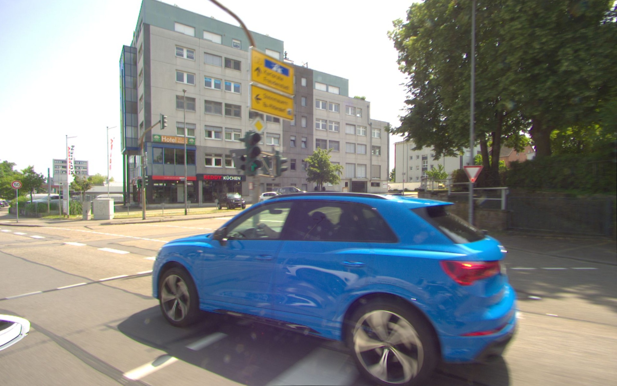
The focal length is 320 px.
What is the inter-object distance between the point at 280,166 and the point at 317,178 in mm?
31897

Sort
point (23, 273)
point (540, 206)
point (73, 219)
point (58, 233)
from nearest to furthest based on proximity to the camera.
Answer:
point (23, 273) < point (540, 206) < point (58, 233) < point (73, 219)

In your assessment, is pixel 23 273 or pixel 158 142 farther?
pixel 158 142

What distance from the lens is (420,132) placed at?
2203 cm

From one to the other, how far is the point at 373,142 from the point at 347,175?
27.8 feet

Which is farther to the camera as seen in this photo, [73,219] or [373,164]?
[373,164]

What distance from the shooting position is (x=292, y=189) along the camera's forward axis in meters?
41.2

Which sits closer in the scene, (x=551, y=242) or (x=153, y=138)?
(x=551, y=242)

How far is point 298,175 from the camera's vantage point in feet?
157

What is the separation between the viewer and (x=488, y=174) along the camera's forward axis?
21437 millimetres

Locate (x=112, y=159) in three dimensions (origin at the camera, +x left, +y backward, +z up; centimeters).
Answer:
(1564, -2517, 307)

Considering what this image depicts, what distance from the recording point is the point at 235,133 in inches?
1665

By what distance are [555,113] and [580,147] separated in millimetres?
16791

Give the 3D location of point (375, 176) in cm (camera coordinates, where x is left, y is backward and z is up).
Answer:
(-1218, -5767, 388)

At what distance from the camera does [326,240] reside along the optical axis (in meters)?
3.40

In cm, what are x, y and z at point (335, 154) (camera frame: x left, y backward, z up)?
(-440, -5200, 698)

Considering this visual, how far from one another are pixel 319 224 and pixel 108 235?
14272 millimetres

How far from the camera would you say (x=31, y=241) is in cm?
1230

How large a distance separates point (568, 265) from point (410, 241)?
270 inches

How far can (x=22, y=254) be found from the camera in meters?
9.18

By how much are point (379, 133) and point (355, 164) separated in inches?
334

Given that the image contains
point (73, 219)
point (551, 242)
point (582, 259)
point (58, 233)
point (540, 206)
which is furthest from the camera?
point (73, 219)

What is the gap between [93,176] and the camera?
88.2 ft
